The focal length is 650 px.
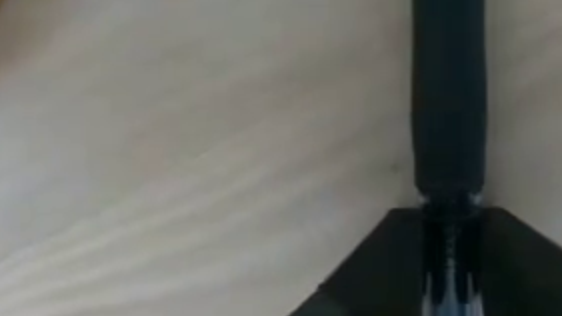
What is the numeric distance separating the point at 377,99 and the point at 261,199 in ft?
0.084

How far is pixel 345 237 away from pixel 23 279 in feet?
0.186

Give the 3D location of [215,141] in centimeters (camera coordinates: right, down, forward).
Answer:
(-1.0, -0.3, 10.8)

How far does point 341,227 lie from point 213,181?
2.2 centimetres

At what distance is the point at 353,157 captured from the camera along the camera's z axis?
105 millimetres

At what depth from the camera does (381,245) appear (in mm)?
89

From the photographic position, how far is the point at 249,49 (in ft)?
0.332

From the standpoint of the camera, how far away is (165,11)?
102mm

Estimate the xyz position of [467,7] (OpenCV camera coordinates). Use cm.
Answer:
(2.6, -2.1, 8.8)

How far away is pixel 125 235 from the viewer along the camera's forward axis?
0.381ft

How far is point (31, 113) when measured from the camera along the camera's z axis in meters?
0.111

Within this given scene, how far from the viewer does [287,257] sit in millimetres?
113

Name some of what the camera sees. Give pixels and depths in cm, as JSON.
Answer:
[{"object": "slim black plastic pen", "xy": [447, 61], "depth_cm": 9.0}]

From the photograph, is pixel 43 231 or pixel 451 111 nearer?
pixel 451 111

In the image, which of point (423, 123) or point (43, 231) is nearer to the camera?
point (423, 123)

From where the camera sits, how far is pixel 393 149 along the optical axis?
0.338 ft
